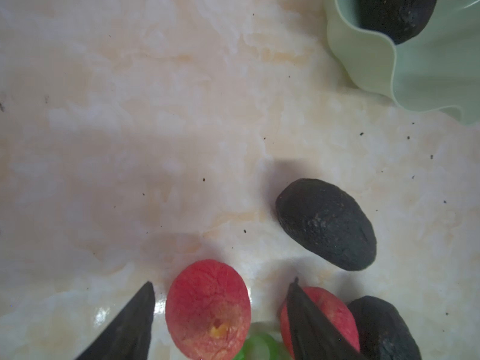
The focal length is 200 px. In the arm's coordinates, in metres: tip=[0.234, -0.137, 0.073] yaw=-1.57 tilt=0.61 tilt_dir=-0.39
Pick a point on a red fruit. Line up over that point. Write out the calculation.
Red fruit: at (207, 311)
Where the gripper would land: (201, 268)
Gap right in the image ≈ 0.001 m
Gap up in the image ≈ -0.018 m
Image right, in the arm's axes = (cos(yaw), sin(yaw)) = (cos(-1.57), sin(-1.57)) = (0.001, -1.000)
Image up, in the arm's axes = (-sin(yaw), cos(yaw)) = (1.000, 0.001)
Move = gap right * image right + gap up * image up = 0.001 * (0.001, -1.000) + (-0.018) * (1.000, 0.001) = (-0.018, -0.001) m
Goal = tip + move = (0.234, -0.137) + (-0.018, -0.001) = (0.216, -0.138) m
Distance to move = sqrt((-0.018)^2 + (-0.001)^2) = 0.018 m
Lined up to begin with (within 0.02 m)? 0.018 < 0.02, so yes
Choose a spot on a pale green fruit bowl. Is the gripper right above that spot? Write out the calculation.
Pale green fruit bowl: at (449, 71)
Where the gripper would land: (201, 268)
Gap right in the image ≈ 0.260 m
Gap up in the image ≈ 0.168 m
Image right, in the arm's axes = (cos(yaw), sin(yaw)) = (cos(-1.57), sin(-1.57)) = (0.001, -1.000)
Image up, in the arm's axes = (-sin(yaw), cos(yaw)) = (1.000, 0.001)
Move = gap right * image right + gap up * image up = 0.260 * (0.001, -1.000) + 0.168 * (1.000, 0.001) = (0.168, -0.260) m
Goal = tip + move = (0.234, -0.137) + (0.168, -0.260) = (0.402, -0.397) m
Distance to move = sqrt(0.168^2 + (-0.260)^2) = 0.310 m
Lined up (within 0.02 m)? 0.310 >= 0.02, so no
